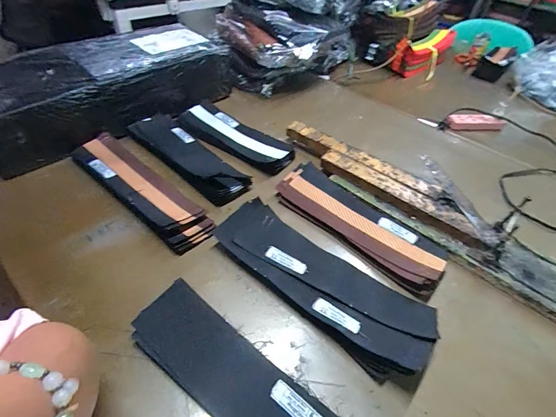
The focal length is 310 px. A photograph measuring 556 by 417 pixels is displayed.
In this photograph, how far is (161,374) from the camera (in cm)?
35.6

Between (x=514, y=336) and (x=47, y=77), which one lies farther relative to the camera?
(x=47, y=77)

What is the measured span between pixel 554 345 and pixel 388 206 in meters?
0.288

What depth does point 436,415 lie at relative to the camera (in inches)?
13.52

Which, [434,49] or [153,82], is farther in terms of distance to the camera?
[434,49]

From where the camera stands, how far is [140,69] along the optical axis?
619 mm

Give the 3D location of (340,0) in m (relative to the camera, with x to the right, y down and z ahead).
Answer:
(0.175, -0.584, 0.855)

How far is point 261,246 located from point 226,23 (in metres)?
0.704

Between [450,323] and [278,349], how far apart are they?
0.240 metres

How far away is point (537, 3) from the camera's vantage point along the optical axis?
72.68 inches

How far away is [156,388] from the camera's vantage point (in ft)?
1.134

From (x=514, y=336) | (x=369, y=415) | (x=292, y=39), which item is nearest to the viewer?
(x=369, y=415)

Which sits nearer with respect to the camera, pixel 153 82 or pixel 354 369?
pixel 354 369

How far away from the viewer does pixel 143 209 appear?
1.671ft

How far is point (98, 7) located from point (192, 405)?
1.926 meters

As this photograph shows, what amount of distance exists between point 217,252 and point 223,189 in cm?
14.2

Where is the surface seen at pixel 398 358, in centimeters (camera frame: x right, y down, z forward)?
(13.4, 16.7, 34.0)

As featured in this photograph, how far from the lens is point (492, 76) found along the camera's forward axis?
108.8 cm

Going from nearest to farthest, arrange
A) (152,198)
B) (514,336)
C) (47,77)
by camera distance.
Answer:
(514,336) → (152,198) → (47,77)

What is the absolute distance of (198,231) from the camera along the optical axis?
48.5 cm

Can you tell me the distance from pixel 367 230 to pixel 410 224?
0.082 m

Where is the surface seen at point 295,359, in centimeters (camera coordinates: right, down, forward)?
(2.1, 18.4, 37.3)

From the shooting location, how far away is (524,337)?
1.359 ft
